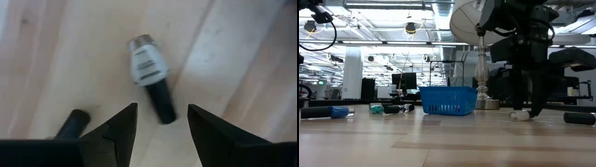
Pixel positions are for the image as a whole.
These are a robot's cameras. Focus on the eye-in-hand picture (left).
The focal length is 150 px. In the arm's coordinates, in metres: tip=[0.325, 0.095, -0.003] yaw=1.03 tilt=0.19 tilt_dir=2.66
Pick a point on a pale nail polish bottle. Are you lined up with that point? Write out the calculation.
Pale nail polish bottle: at (148, 62)
Spot straight below the gripper: (162, 109)
Error right in the picture ≈ -0.011 m
Error up in the picture ≈ 0.034 m
Picture right, in the arm's axes = (cos(yaw), sin(yaw)) = (cos(1.03), sin(1.03)) = (0.515, 0.857)
Picture up, in the arm's axes = (-sin(yaw), cos(yaw)) = (-0.857, 0.515)
Move = error right * picture right + error up * picture up = -0.011 * (0.515, 0.857) + 0.034 * (-0.857, 0.515) = (-0.035, 0.008) m
New position = tip + move = (0.325, 0.095) + (-0.035, 0.008) = (0.290, 0.103) m
Length of the move = sqrt((-0.035)^2 + 0.008^2) = 0.036 m
Lined up (within 0.02 m)? 0.036 >= 0.02, so no
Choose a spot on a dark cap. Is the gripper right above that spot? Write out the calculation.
Dark cap: at (74, 121)
Spot straight below the gripper: (162, 109)
Error right in the picture ≈ -0.065 m
Error up in the picture ≈ -0.010 m
Picture right, in the arm's axes = (cos(yaw), sin(yaw)) = (cos(1.03), sin(1.03)) = (0.515, 0.857)
Picture up, in the arm's axes = (-sin(yaw), cos(yaw)) = (-0.857, 0.515)
Move = error right * picture right + error up * picture up = -0.065 * (0.515, 0.857) + (-0.010) * (-0.857, 0.515) = (-0.025, -0.061) m
New position = tip + move = (0.325, 0.095) + (-0.025, -0.061) = (0.300, 0.034) m
Length of the move = sqrt((-0.025)^2 + (-0.061)^2) = 0.066 m
Lined up (within 0.02 m)? 0.066 >= 0.02, so no
